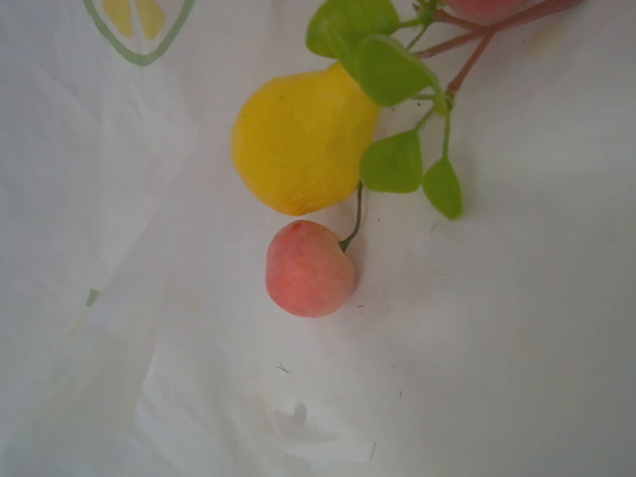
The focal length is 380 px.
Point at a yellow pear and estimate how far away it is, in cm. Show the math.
Position in the image: (306, 121)
Edge pixels: (260, 88), (352, 191)
Size in the image = √((352 - 260)² + (191 - 88)²) = 138 px
True size ≈ 5.1 cm
Depth = focal length · true size / size in the image = 380 · 5.1 / 138 = 14.0 cm
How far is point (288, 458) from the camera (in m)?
0.183
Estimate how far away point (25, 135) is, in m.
0.335
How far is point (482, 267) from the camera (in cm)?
12.4
